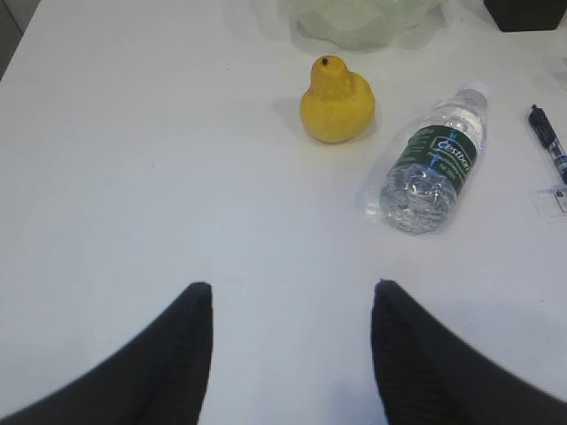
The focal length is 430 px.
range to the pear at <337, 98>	408 mm
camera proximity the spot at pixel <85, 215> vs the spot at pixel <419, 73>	the spot at pixel <85, 215>
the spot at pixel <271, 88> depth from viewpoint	504 mm
